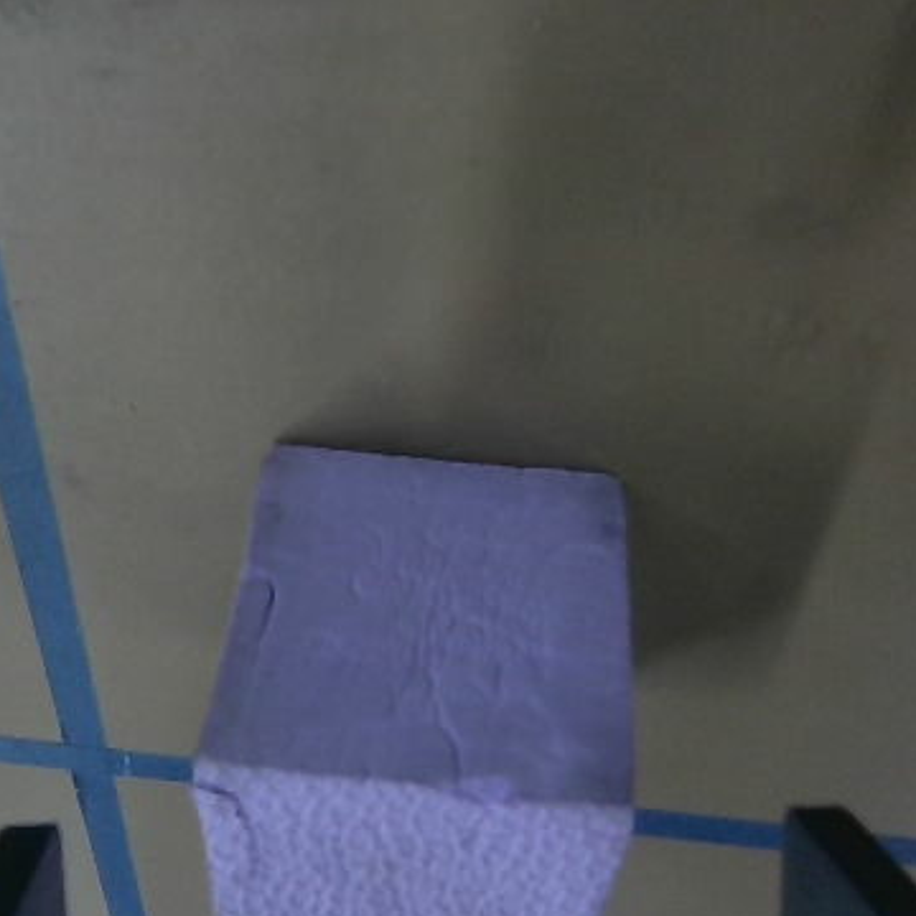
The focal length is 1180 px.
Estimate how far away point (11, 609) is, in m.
0.236
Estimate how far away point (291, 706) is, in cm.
15.6
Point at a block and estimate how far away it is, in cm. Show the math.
Location: (428, 739)
Endpoints: (212, 698), (631, 751)
Span in the image = √((631 - 212)² + (751 - 698)²) = 422 px
Physical span ≈ 5.5 cm
Distance = focal length · physical span / span in the image = 1180 · 5.5 / 422 = 15.4 cm
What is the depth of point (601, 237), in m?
0.163
